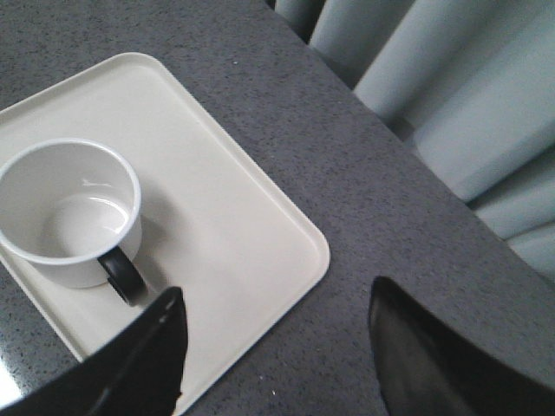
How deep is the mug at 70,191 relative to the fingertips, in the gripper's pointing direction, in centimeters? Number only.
23.3

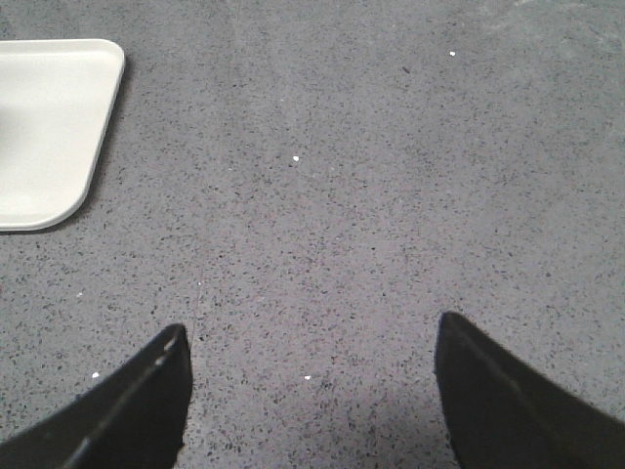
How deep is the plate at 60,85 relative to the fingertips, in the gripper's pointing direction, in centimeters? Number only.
35.8

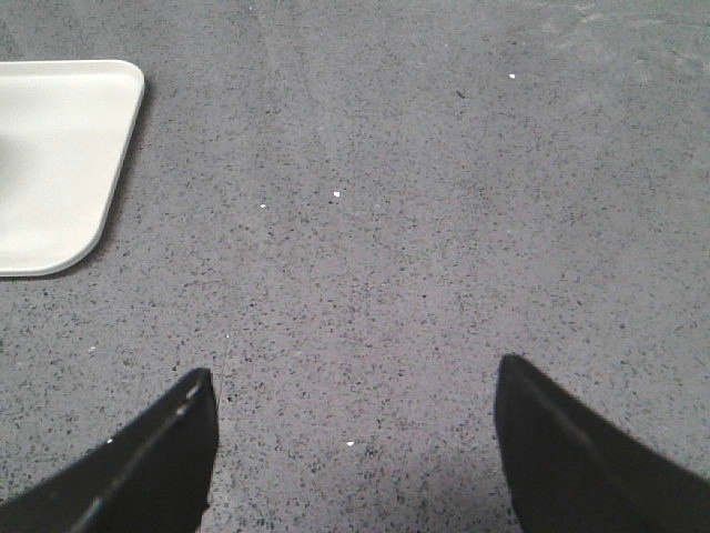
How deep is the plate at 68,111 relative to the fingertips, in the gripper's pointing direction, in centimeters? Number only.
35.8

